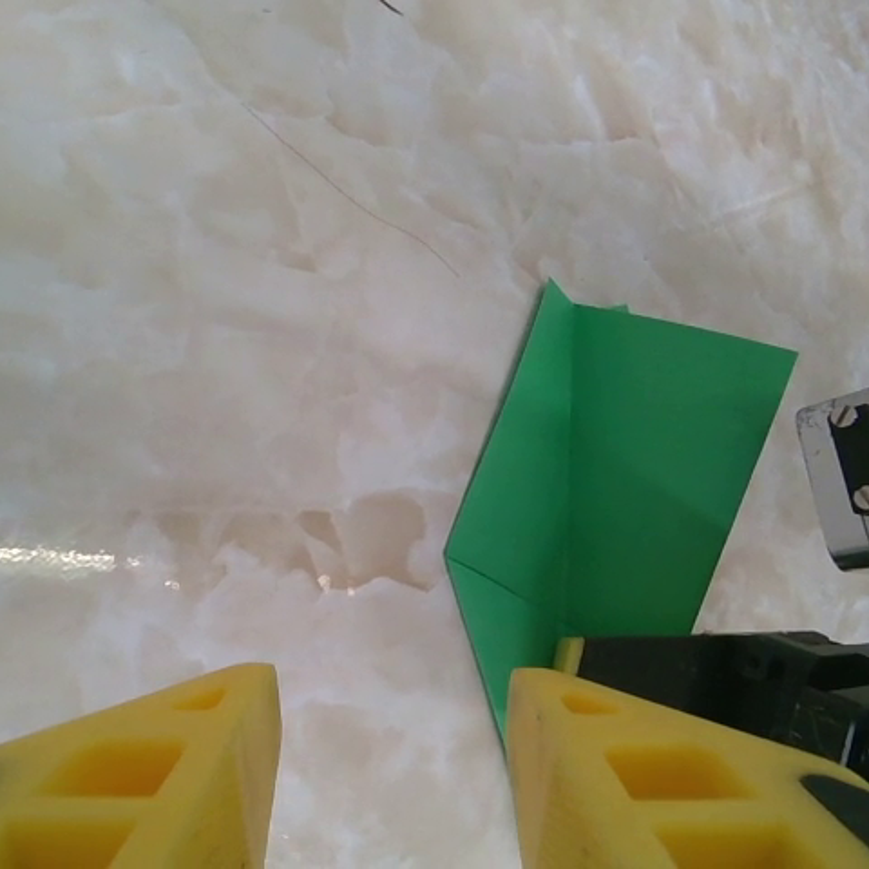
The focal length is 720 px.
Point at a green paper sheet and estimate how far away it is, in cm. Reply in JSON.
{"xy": [632, 420], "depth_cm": 22.3}
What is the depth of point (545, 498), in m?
0.231
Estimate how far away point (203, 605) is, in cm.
16.6
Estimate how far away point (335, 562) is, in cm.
18.6
